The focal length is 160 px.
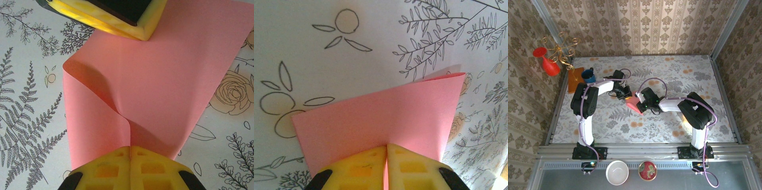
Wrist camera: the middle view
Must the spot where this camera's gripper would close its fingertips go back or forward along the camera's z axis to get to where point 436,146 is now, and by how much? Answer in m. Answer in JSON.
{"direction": "forward", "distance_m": 0.028}

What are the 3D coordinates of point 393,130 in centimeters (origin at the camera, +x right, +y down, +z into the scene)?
(0.6, 2.0, 8.8)

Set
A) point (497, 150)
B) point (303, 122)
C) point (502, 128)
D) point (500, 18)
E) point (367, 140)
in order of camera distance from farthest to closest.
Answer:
1. point (497, 150)
2. point (502, 128)
3. point (500, 18)
4. point (367, 140)
5. point (303, 122)

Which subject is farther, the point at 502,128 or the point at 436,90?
the point at 502,128

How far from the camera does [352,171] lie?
0.065 meters

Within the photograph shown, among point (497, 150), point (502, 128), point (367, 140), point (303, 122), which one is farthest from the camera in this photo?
point (497, 150)

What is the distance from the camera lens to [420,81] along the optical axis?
0.085 meters

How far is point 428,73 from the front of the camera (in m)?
0.085

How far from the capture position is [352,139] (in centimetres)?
7.5

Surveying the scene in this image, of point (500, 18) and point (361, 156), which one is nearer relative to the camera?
point (361, 156)

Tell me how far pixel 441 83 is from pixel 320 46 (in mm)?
71

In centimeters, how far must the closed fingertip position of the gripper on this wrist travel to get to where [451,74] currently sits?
6.3

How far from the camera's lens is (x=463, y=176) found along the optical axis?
0.644ft

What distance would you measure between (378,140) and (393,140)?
0.037 ft

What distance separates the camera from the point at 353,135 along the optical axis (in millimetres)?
75

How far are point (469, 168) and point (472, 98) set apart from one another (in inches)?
4.86

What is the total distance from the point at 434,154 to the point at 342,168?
8.5cm

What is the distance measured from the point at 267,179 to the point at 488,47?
14.5cm

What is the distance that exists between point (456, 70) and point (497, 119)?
12.7 cm

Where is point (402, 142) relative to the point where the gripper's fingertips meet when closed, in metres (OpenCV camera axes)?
(0.011, -0.004, 0.004)

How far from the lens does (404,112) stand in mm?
87

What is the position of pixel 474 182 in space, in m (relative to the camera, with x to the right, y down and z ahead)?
(0.146, 0.139, 0.242)

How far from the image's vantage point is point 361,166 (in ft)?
0.232

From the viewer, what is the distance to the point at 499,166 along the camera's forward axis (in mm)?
289

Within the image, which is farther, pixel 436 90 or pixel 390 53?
pixel 436 90

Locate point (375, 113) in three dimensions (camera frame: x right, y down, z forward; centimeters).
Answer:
(-0.4, 0.9, 7.6)

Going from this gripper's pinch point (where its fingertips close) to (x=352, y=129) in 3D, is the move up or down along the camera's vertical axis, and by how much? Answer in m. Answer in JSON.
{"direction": "up", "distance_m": 0.018}
